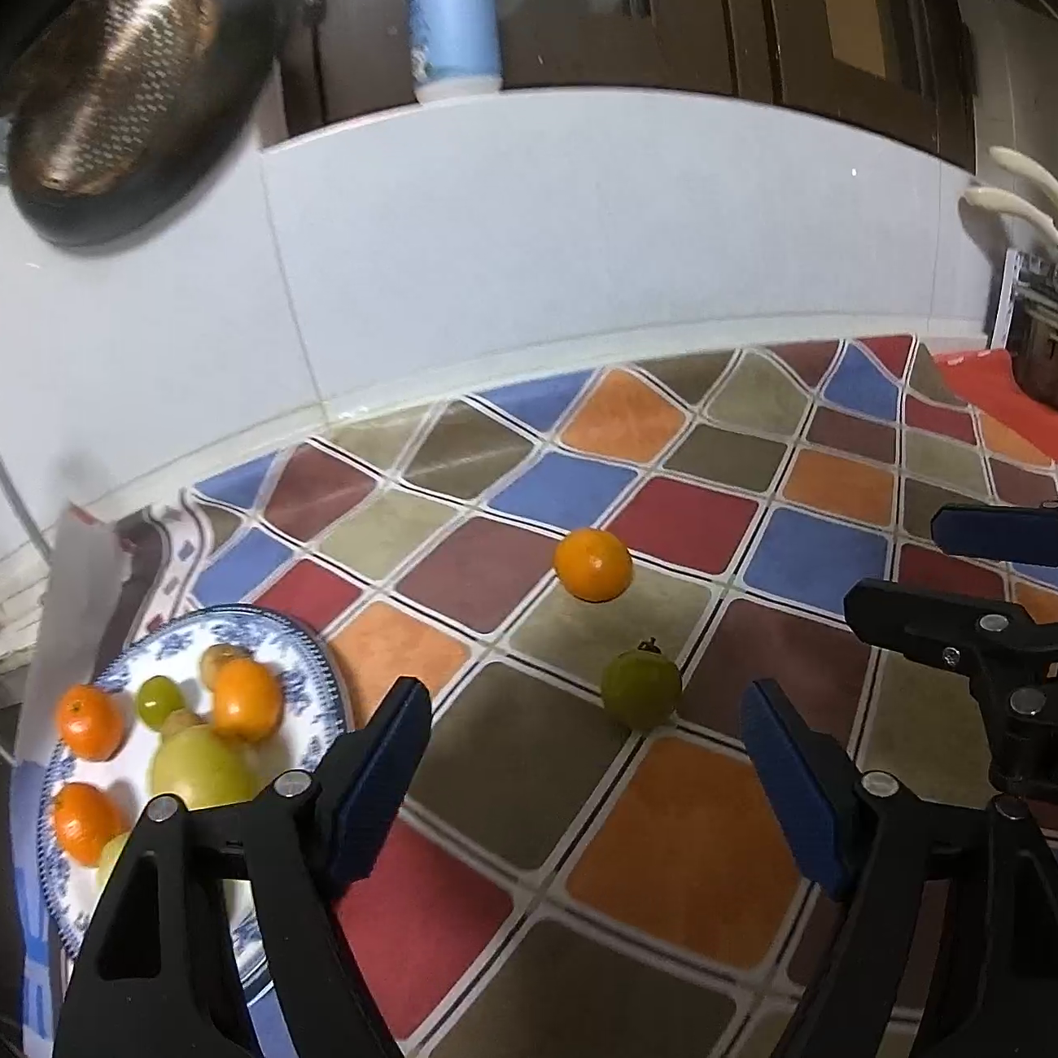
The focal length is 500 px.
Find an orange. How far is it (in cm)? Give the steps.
Position in the image: (592, 563)
Endpoints: (553, 565), (631, 565)
Span in the image = 631 - 553 = 78 px
Actual span: about 3.4 cm
Depth = focal length * actual span / span in the image = 500 * 3.4 / 78 = 21.8 cm
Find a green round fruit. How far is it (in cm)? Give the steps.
Position in the image: (642, 681)
Endpoints: (611, 714), (671, 661)
Span in the image = sqrt((671 - 611)^2 + (714 - 661)^2) = 80 px
Actual span: about 2.8 cm
Depth = focal length * actual span / span in the image = 500 * 2.8 / 80 = 17.5 cm
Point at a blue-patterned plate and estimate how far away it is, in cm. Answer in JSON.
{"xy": [316, 714], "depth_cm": 17.3}
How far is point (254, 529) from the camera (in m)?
0.299
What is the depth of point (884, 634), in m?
0.111
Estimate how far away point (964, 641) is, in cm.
8.4
